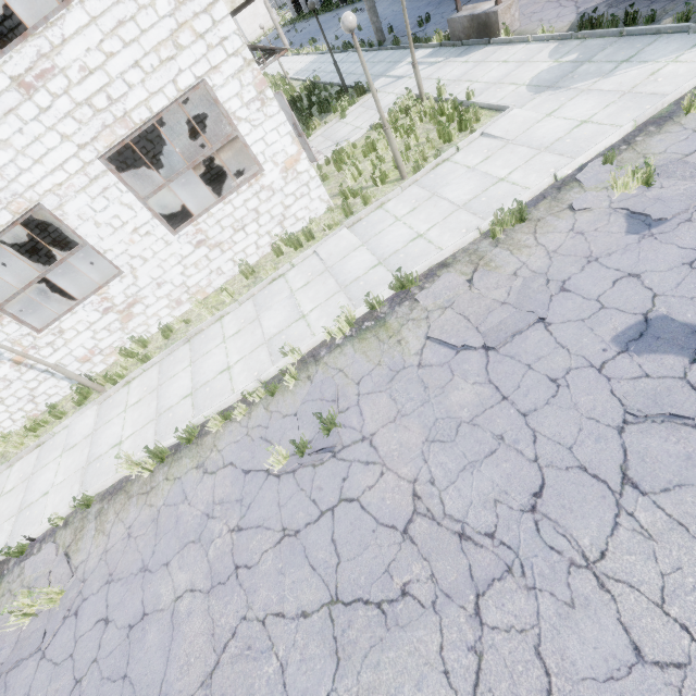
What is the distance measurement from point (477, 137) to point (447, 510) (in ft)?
28.5

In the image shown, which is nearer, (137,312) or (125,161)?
(137,312)

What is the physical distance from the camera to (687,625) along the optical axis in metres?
2.75

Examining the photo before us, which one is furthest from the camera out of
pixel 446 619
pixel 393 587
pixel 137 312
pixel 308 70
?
pixel 308 70

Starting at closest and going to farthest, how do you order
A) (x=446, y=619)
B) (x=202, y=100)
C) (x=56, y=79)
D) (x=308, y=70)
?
(x=446, y=619) < (x=56, y=79) < (x=202, y=100) < (x=308, y=70)

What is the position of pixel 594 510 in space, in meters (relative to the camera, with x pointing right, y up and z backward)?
(2.42, -1.60, -3.42)

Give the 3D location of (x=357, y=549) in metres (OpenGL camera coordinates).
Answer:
(0.11, -2.43, -4.20)

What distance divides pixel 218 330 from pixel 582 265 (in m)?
7.70

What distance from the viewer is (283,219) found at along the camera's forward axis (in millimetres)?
9703

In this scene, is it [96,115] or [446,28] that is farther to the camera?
[446,28]

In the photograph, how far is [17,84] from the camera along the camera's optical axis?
256 inches

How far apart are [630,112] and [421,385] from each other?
22.3 feet

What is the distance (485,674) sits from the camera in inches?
122

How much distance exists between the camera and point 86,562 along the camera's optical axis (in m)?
6.08

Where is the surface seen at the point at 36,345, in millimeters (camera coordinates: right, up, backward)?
(-8394, 73, -9375)

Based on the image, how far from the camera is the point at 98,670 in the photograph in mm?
4785

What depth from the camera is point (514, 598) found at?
3.30 meters

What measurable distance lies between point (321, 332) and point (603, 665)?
215 inches

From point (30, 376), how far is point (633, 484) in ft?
44.0

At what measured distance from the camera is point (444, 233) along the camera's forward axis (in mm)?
7016

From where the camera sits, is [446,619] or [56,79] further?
[56,79]

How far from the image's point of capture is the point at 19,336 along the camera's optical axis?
29.8 feet

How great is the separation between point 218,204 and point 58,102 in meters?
3.35
